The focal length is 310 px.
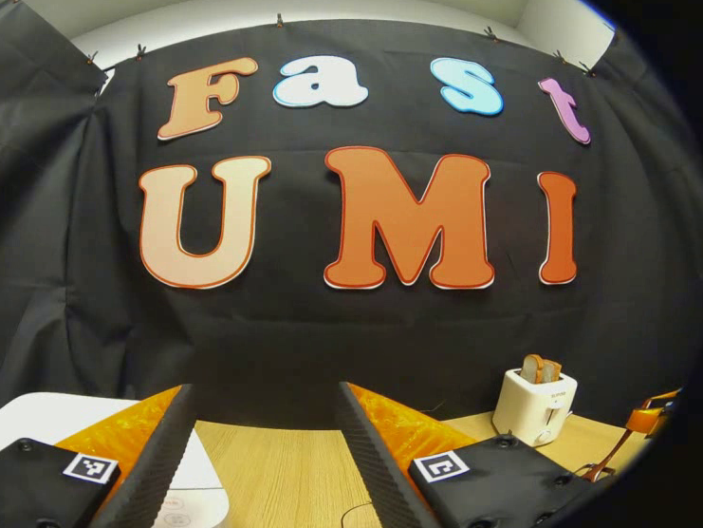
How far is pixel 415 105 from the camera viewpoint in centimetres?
64.0

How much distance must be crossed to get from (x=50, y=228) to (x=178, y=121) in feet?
1.650

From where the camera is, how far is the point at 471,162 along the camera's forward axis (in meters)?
0.599

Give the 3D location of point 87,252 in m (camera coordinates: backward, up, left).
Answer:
(-0.586, 0.034, 0.697)

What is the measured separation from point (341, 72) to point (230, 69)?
0.334 m

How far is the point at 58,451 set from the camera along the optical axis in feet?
0.145

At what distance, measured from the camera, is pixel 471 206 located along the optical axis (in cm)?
58.8

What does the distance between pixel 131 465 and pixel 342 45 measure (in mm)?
1028

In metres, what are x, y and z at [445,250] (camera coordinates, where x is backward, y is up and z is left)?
(-0.582, 0.029, -0.188)

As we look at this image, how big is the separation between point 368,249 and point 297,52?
2.262 feet

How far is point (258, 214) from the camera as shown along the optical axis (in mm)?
595

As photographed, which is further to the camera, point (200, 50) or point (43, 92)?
point (200, 50)

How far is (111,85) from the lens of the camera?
2.278ft

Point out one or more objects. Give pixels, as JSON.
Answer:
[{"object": "white rice cooker", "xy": [192, 506]}]

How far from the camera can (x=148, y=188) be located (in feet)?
1.984

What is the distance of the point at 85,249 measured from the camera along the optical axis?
584mm
